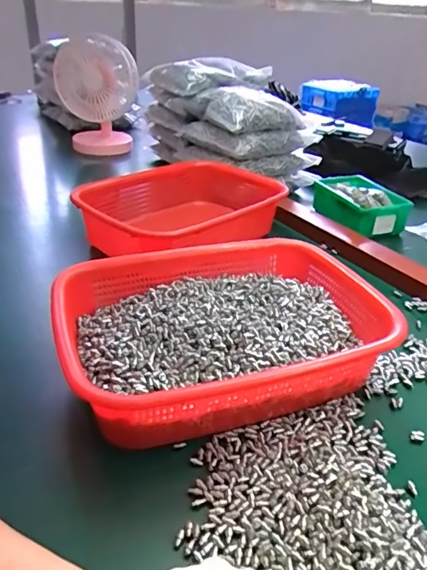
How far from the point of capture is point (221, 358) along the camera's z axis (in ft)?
1.275

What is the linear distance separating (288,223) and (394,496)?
1.525ft

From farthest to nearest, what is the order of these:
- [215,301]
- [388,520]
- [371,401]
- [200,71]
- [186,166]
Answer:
[200,71], [186,166], [215,301], [371,401], [388,520]

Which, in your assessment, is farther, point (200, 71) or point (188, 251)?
point (200, 71)

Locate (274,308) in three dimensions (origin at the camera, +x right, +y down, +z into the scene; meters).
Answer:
(0.061, 0.023, 0.456)

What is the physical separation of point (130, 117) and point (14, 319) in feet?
2.907

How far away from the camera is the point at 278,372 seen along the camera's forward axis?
32.6 cm

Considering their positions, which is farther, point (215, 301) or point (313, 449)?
point (215, 301)

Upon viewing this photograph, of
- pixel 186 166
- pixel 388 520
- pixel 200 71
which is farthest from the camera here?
pixel 200 71

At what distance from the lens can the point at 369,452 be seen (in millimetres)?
354

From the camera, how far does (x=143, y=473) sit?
340 millimetres

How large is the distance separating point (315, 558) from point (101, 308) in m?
0.285

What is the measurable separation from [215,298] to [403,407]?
199mm

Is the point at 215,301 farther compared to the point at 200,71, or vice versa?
the point at 200,71

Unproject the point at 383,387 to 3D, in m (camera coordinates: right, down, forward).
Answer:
(0.158, 0.095, 0.422)

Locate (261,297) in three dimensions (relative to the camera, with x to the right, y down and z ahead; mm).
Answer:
(51, 13, 478)

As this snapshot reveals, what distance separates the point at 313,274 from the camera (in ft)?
1.695

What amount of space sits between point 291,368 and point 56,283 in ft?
0.713

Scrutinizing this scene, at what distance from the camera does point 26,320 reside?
0.470 meters

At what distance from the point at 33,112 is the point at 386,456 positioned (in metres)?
1.322

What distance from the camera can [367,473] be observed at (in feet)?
1.110

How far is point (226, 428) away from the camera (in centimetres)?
35.9

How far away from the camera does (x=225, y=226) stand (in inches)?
23.37
